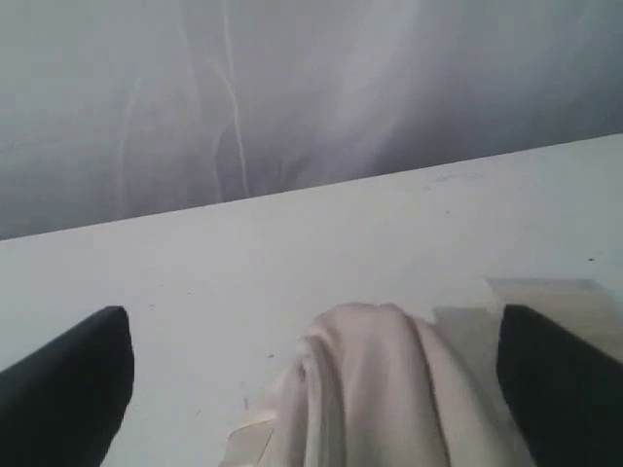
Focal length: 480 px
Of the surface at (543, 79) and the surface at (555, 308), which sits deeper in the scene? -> The surface at (543, 79) lies farther out.
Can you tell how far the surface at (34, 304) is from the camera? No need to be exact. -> I'd estimate 45 cm.
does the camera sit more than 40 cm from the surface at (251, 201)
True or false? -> true
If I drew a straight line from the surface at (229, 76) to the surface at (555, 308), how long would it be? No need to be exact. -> Roughly 41 cm.
